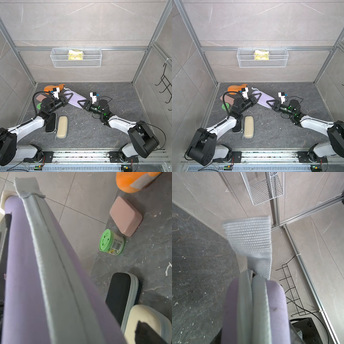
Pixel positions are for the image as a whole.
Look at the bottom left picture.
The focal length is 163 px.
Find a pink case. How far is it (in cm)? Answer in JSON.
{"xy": [125, 216], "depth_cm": 48.0}
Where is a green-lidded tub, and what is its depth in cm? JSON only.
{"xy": [111, 243], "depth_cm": 47.7}
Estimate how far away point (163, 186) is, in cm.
40.6
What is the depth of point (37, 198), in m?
0.129
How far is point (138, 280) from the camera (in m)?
0.365
